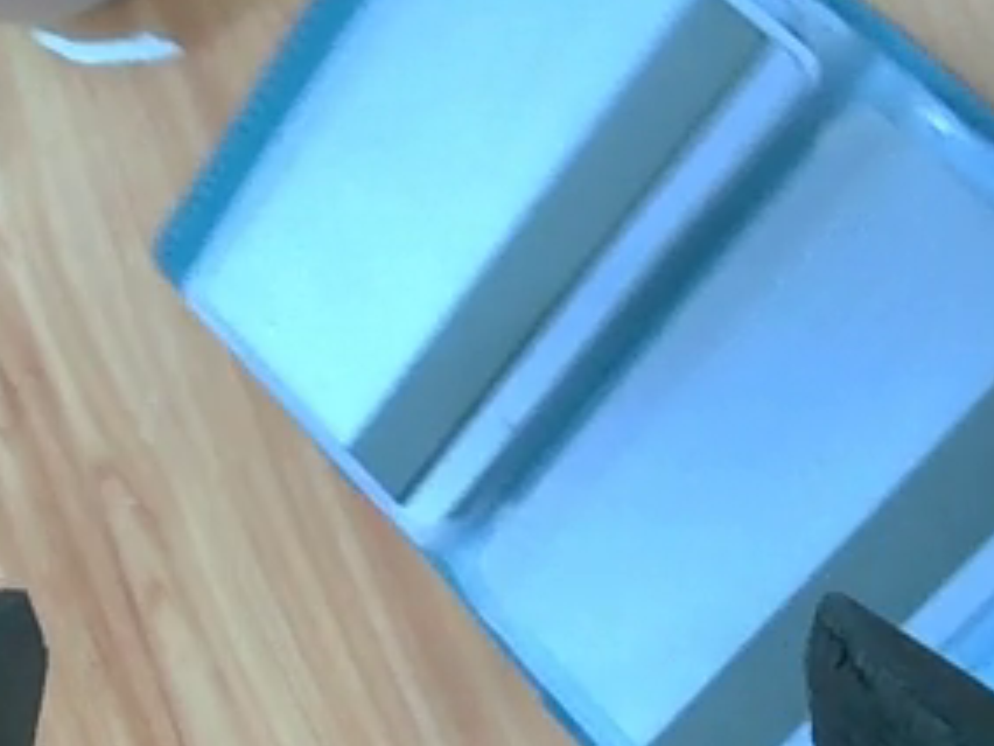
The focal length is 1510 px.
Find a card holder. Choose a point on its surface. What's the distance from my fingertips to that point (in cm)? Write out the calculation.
Where the fingertips would meet: at (406, 628), depth ≈ 14.9 cm
Card holder: at (712, 330), depth ≈ 20.1 cm
Ahead = object depth − fingertip depth = 20.1 − 14.9 = 5.2 cm
Right of the fingertips ≈ 3.9 cm
Down from the fingertips ≈ -3.3 cm
Distance = √(ahead² + right² + down²) = √(5.2² + 3.9² + (-3.3)²) = 7.3 cm
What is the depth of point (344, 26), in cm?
22.9
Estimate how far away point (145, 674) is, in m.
0.271
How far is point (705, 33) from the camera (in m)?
0.196
